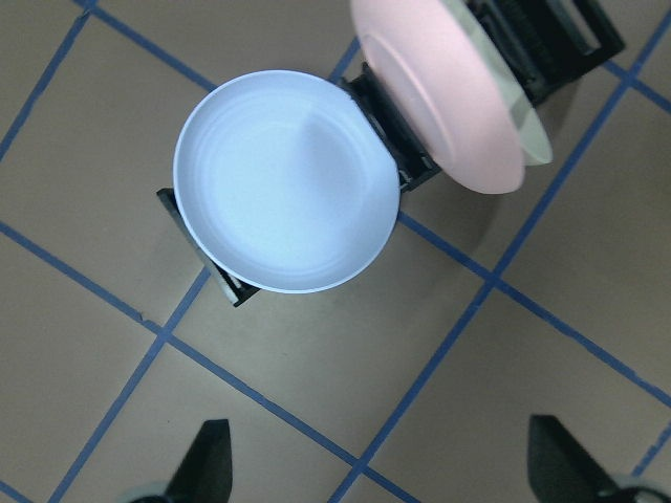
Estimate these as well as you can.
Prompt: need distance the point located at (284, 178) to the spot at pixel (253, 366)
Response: As the crow flies, the point located at (284, 178) to the spot at pixel (253, 366) is 19.5 cm.

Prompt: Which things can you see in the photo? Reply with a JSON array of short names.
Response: ["white plate", "pink dish", "pale off-white dish", "black rack", "tiled surface with blue lines", "gripper fingers"]

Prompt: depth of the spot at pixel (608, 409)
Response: From the lens, the spot at pixel (608, 409) is about 50.2 cm away.

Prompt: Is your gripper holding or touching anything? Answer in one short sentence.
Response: No, there is nothing between your gripper's fingers.

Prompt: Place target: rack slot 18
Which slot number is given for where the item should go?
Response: Slot 18

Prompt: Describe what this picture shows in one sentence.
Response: A white plate, a tilted pink dish and a pale dish behind it sit with black rack-like parts on a beige tiled surface with blue lines, with dark gripper fingers at the bottom edge.

